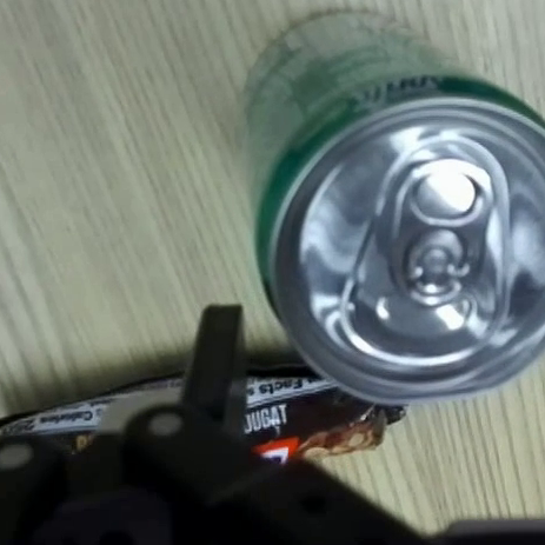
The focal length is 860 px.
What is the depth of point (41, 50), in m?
0.220
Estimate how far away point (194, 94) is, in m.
0.229
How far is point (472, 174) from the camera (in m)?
0.134
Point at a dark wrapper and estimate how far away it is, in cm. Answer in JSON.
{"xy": [310, 421], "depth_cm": 25.0}
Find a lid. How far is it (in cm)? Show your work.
Pixel: (434, 233)
Opposite edges: (402, 104), (460, 394)
Apparent size = √((460 - 402)² + (394 - 104)²) = 296 px
Physical size ≈ 5.0 cm
Depth = focal length × physical size / apparent size = 860 × 5.0 / 296 = 14.5 cm
